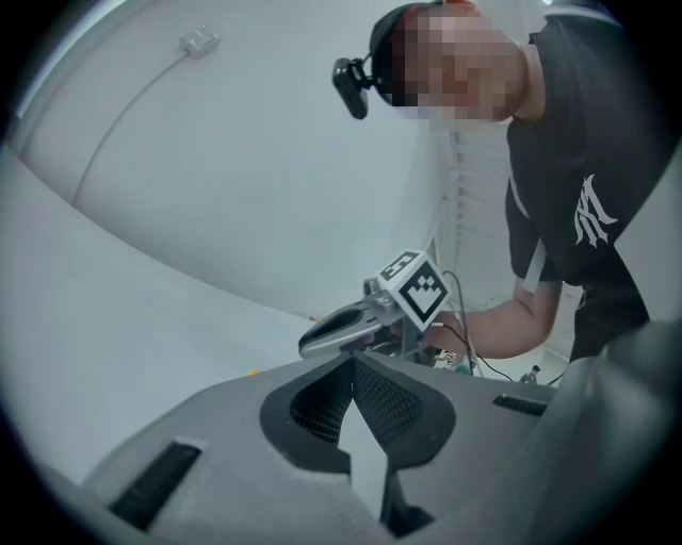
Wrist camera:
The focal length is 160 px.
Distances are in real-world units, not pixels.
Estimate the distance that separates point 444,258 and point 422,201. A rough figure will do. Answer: 1.87 metres
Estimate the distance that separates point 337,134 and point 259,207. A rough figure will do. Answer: 0.42 metres
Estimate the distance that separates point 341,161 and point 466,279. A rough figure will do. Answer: 3.59 metres
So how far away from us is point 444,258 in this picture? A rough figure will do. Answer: 2.65 metres
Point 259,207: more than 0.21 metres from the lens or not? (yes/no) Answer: yes
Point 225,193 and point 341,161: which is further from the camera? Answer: point 341,161
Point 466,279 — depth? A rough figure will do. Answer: 2.94 metres
